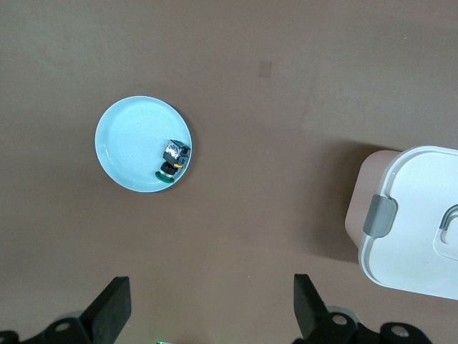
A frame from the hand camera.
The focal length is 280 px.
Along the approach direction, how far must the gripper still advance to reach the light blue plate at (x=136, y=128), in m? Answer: 0.385 m
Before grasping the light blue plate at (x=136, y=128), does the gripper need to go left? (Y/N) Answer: Y
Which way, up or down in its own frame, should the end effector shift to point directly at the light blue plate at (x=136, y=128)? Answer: up
